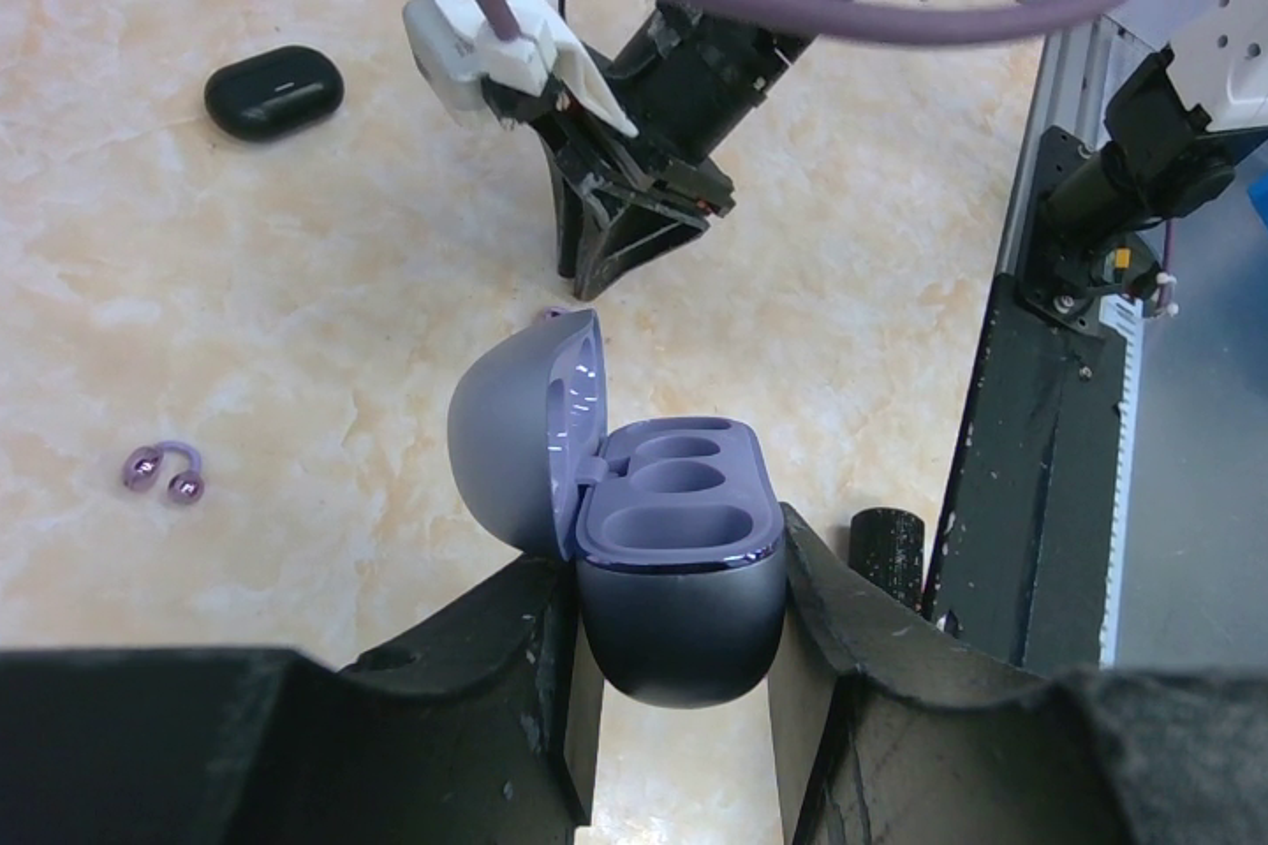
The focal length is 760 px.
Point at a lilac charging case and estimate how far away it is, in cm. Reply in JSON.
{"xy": [641, 502], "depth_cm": 10.1}
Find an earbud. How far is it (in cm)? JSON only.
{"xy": [145, 462], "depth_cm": 30.7}
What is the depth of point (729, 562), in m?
0.087
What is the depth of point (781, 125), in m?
0.524
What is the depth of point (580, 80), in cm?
26.1
